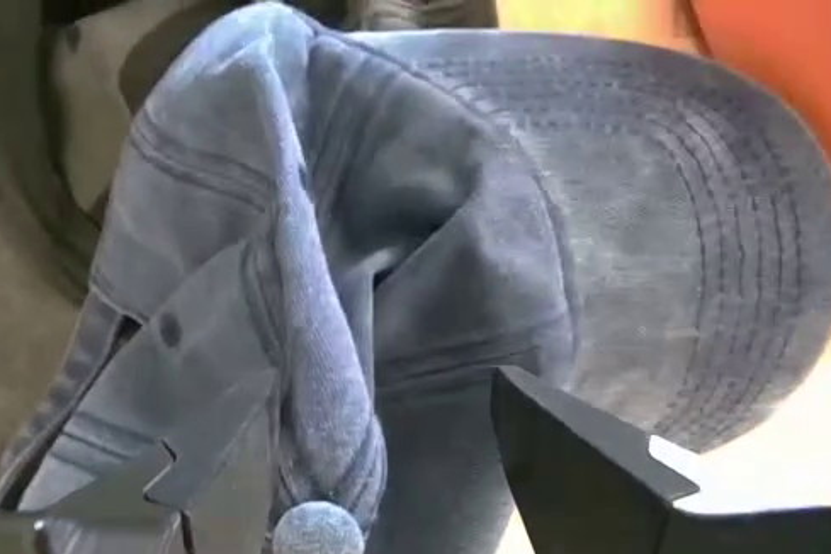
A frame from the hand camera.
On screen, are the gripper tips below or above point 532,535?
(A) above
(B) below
A
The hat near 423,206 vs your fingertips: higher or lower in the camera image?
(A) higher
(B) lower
A
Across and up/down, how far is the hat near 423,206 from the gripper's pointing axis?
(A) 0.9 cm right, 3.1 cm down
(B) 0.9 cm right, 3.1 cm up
B
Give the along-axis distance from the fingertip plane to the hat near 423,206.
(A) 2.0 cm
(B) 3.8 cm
B
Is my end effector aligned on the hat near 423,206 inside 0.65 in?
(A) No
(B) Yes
A
